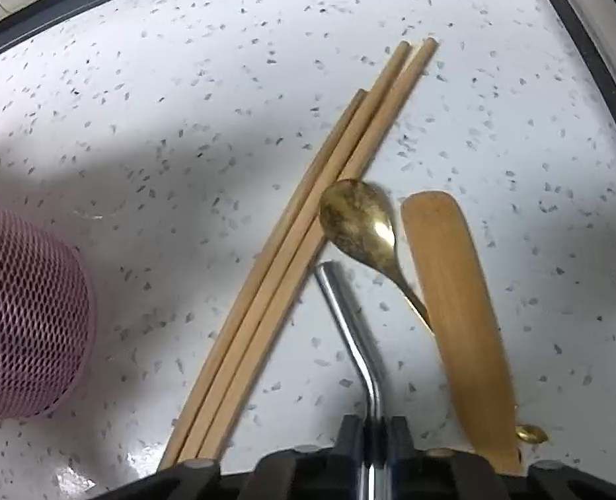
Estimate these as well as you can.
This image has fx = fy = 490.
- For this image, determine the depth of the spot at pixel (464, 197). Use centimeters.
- Around 19 centimeters.
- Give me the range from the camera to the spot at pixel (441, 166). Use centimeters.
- 19 centimeters.
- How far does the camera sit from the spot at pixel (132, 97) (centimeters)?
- It's 22 centimeters away.
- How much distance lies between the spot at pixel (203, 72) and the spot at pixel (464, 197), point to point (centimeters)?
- It's about 13 centimeters.
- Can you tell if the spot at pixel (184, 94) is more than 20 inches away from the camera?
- no
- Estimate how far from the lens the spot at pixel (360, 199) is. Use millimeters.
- Depth: 181 millimeters.
